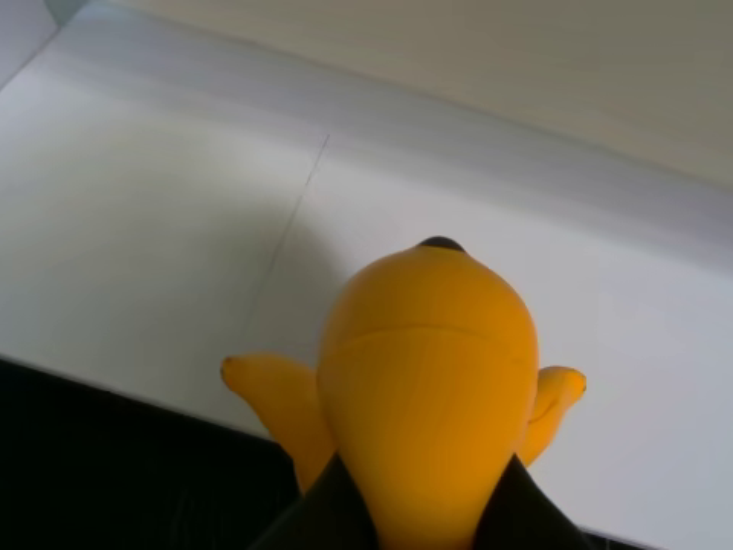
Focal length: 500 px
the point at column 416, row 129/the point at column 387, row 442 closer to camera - The point at column 387, row 442.
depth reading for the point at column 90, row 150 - 24.5 cm.
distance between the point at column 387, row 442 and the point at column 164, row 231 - 18.2 cm.
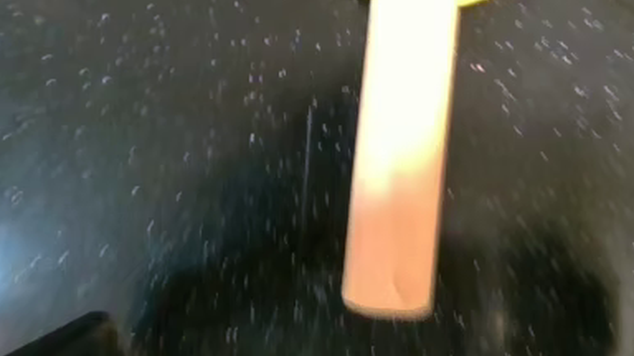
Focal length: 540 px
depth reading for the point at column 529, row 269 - 10.2 cm.
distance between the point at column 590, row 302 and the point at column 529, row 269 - 1.4 cm.
